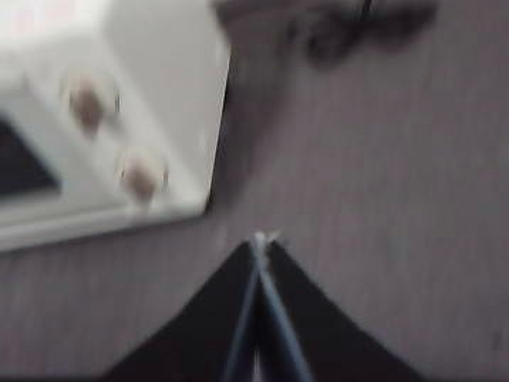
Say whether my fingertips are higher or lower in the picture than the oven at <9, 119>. Lower.
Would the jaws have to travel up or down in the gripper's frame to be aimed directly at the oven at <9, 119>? Down.
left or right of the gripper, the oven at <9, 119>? Left.
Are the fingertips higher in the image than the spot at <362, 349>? Yes.
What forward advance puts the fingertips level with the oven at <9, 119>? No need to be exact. 0.29 m.
